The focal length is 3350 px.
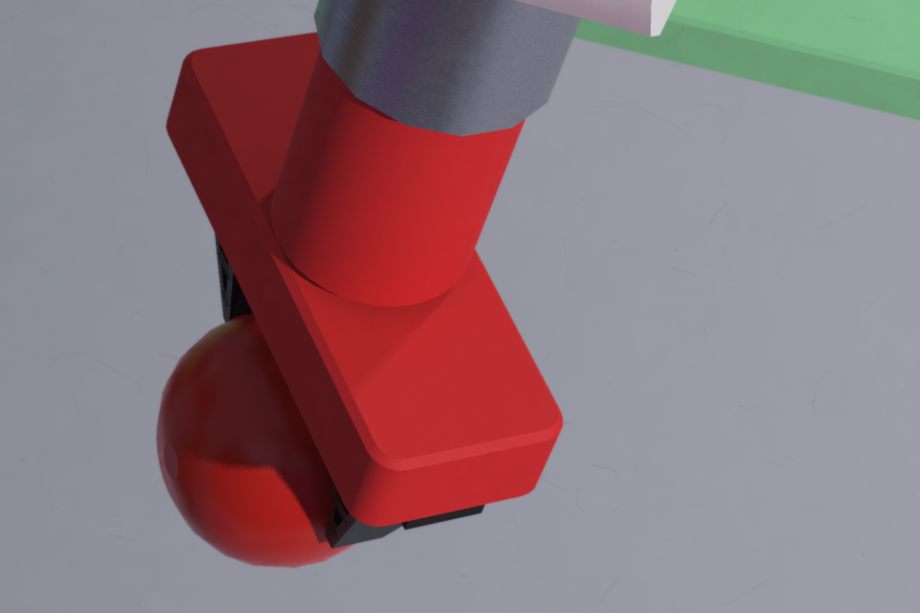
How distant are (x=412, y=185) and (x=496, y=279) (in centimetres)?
148.3

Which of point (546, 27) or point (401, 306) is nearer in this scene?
point (546, 27)

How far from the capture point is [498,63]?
74.3 centimetres

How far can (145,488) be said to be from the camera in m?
2.172

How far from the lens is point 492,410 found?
80.2cm

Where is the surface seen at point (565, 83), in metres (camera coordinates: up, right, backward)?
(0.156, 0.074, -2.344)

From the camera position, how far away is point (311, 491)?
0.858m

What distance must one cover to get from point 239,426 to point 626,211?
1447 millimetres

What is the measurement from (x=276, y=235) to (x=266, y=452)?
0.067 metres

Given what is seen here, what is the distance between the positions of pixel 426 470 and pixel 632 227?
150.1 cm

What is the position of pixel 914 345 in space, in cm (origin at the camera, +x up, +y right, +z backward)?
(-2.6, 30.4, -223.9)

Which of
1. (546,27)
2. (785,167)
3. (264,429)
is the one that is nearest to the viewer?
(546,27)

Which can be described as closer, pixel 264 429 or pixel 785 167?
pixel 264 429

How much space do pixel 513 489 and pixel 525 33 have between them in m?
0.131

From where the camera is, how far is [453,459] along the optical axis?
792 millimetres

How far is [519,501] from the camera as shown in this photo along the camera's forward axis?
2172 mm

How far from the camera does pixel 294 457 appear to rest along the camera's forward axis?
0.854 meters

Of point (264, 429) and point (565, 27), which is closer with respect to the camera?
point (565, 27)

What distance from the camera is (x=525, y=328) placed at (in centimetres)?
224.0

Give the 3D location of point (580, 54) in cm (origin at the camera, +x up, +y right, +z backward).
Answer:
(17.8, 8.5, -235.7)

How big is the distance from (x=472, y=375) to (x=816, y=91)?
0.532 metres

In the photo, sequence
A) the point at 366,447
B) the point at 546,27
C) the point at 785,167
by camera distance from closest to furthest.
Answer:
the point at 546,27, the point at 366,447, the point at 785,167

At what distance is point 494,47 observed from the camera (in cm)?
73.7
